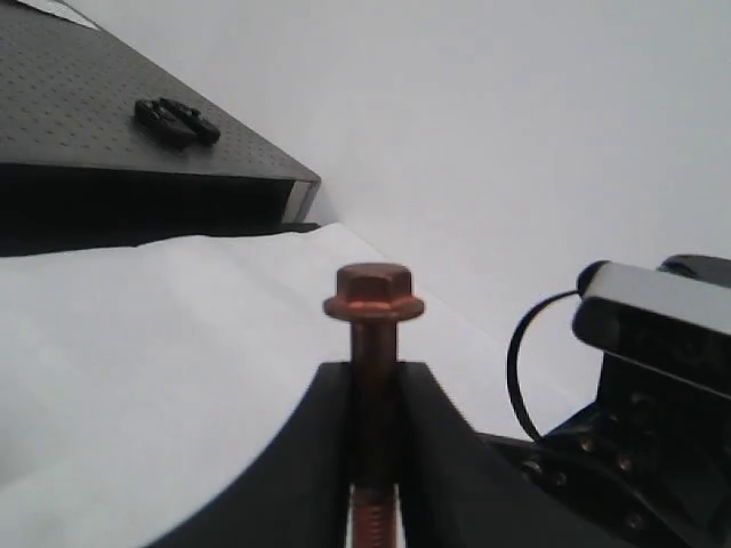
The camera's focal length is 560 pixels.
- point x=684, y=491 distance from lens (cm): 16.9
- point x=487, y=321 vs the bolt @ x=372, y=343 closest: bolt @ x=372, y=343
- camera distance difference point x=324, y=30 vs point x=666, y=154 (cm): 19.2
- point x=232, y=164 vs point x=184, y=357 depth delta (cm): 28.0
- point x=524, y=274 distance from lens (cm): 73.1
